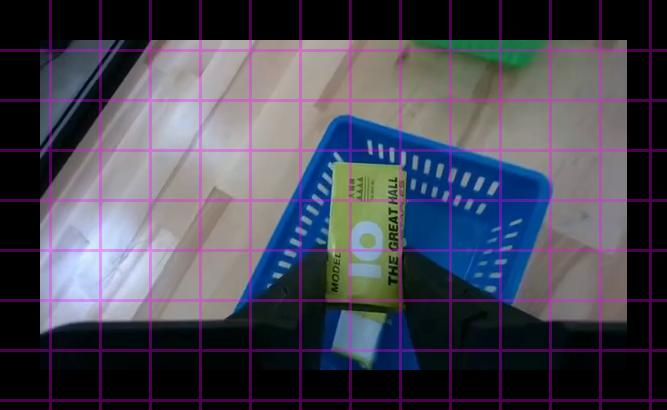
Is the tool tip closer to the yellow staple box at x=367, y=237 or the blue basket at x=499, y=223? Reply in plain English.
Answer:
Between the yellow staple box at x=367, y=237 and the blue basket at x=499, y=223, the end effector is closest to the yellow staple box.
